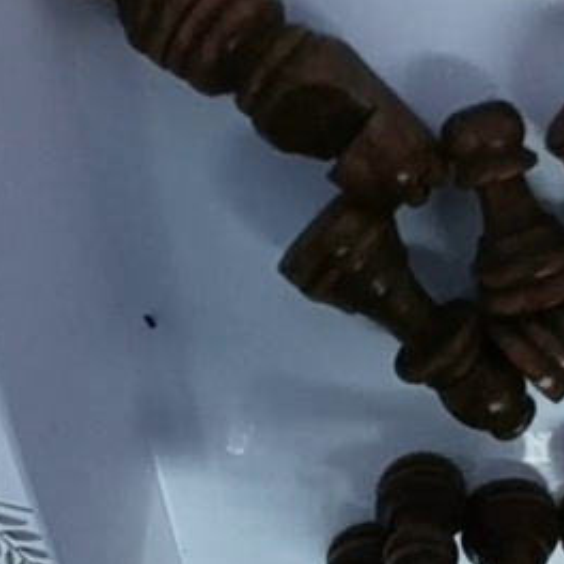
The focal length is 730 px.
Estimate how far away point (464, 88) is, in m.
0.10
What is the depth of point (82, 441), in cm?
9.7
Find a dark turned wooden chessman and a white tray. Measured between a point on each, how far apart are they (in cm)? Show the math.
Dark turned wooden chessman: at (347, 261), depth ≈ 9.3 cm
White tray: at (208, 421), depth ≈ 12.0 cm
Difference across the image ≈ 3.3 cm
Depth difference = 12.0 - 9.3 = 2.7 cm
Total distance = √(difference across the image² + depth difference²) = √(3.3² + 2.7²) = 4.3 cm
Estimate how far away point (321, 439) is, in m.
0.12
